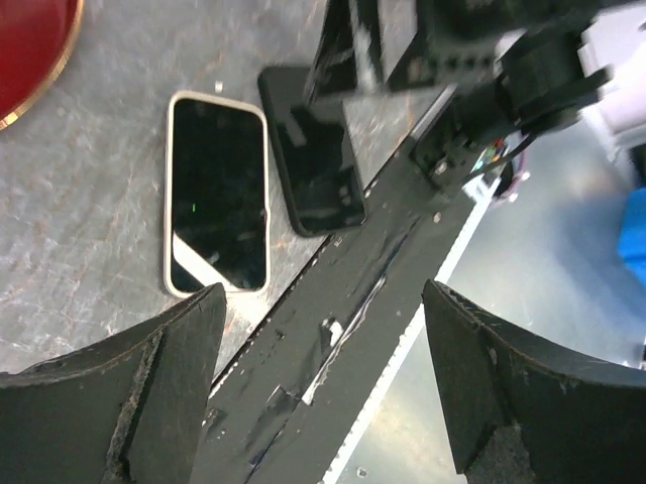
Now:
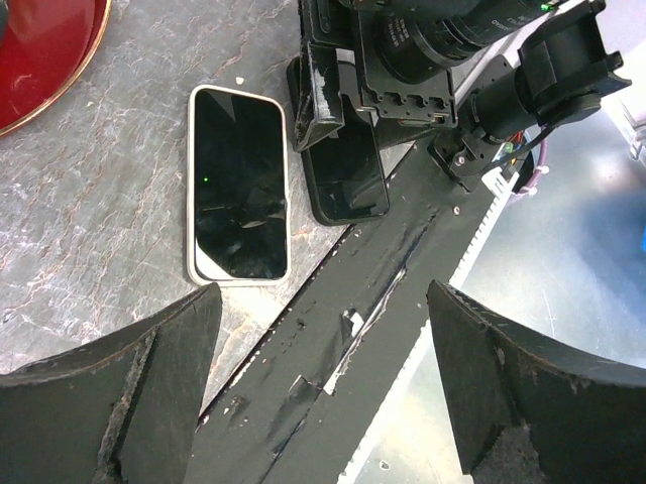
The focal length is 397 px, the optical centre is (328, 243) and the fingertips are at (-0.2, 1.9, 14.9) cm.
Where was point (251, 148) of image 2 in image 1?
[231, 158]
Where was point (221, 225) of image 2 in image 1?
[199, 235]
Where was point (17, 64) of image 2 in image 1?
out of view
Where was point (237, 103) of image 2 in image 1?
[217, 111]
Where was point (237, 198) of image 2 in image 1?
[216, 208]
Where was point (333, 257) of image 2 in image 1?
[313, 266]
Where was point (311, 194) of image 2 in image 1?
[288, 202]
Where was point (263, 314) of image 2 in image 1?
[242, 325]
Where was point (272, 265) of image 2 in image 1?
[250, 276]
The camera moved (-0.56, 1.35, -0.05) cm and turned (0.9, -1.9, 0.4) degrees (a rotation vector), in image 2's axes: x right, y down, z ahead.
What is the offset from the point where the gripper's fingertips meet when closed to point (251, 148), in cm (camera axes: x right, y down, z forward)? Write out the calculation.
Same point in image 1: (231, 158)
Lens distortion: small
With the camera's turn undone = (231, 158) rotated by (-0.9, 1.9, -0.4) degrees = (245, 166)
Shift in y = 166 - 148 = 18 px
Pixels from centre = 166 - 243 = -77 px
Depth = (focal length * move down - pixels from centre * move ahead) / shift = (397 * 1.35 - (-77) * (-0.05)) / 18 = (535.95 - 3.85) / 18 = 532.1 / 18 = 29.6 cm
Right of the camera = (x - centre x) * depth / focal length = (251 - 328) * 29.6 / 397 = -5.7 cm
Down from the camera = (y - centre y) * depth / focal length = (148 - 243) * 29.6 / 397 = -7.1 cm
From the fingertips = (right, down, depth) - fingertips = (-5.7, -7.1, 29.6) - (-0.2, 1.9, 14.9) = (-5.5, -9.0, 14.7) cm
Would closing now pinch that exact spot? no
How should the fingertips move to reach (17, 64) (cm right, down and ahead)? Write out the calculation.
Same point in image 1: out of view, so can't triangulate
Estimated depth ≈ 24.5 cm
Right of the camera ≈ -19.5 cm
Down from the camera ≈ -11.2 cm
From the fingertips = (right, down, depth) - fingertips = (-19.5, -11.2, 24.5) - (-0.2, 1.9, 14.9) = (-19.3, -13.1, 9.6) cm
Would closing now pinch that exact spot? no
